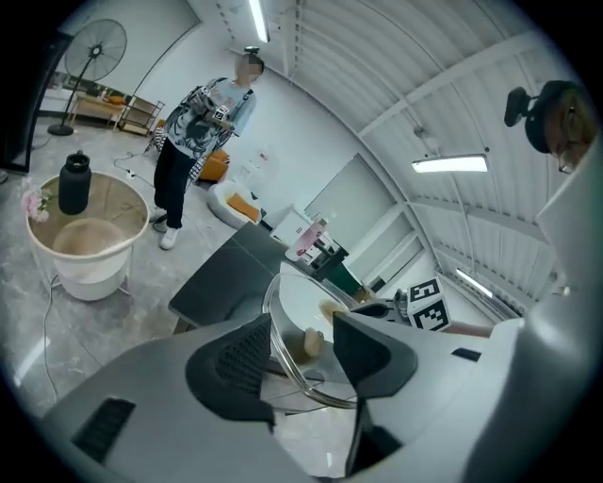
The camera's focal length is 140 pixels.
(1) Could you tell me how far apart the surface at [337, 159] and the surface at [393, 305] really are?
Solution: 3.04 m
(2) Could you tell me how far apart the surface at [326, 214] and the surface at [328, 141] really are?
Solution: 1.50 m
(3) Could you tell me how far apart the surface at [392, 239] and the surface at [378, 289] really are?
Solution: 1.67 m
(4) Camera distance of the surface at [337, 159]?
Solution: 2.58 m
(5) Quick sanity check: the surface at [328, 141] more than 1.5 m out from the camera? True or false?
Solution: True
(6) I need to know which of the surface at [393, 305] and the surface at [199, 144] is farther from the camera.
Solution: The surface at [199, 144]
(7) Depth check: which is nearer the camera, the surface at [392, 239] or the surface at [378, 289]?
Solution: The surface at [392, 239]
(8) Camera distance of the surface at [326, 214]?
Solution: 3.02 m
